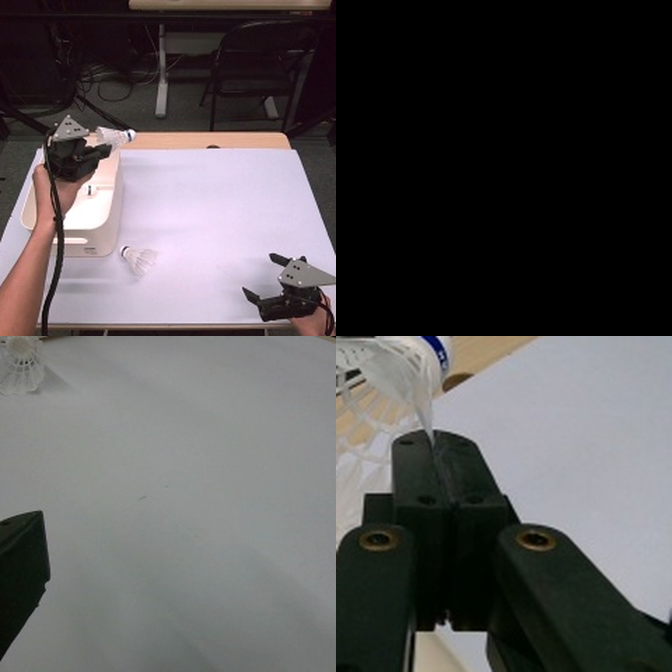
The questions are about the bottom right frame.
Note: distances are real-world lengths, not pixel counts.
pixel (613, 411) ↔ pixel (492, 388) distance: 12.1cm
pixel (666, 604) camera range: 36.3cm
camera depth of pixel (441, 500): 8.6cm
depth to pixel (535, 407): 47.7cm
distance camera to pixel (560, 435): 45.6cm
